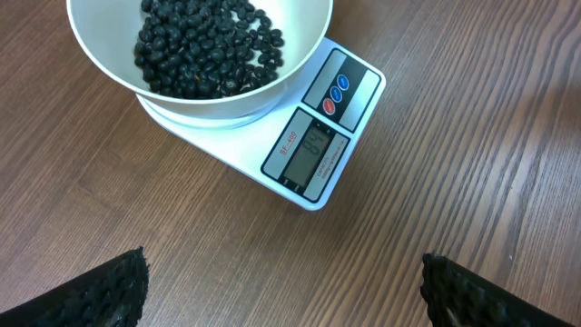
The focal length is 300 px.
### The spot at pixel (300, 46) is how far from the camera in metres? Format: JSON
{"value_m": 0.237}

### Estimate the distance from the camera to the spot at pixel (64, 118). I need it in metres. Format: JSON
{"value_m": 0.265}

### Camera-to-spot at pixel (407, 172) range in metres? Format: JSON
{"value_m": 0.281}

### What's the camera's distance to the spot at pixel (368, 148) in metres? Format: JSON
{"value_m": 0.283}

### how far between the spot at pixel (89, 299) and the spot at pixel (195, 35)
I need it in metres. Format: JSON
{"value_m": 0.216}

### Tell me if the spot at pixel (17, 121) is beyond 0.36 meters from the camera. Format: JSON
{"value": false}

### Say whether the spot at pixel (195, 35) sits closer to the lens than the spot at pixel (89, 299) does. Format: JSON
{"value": false}

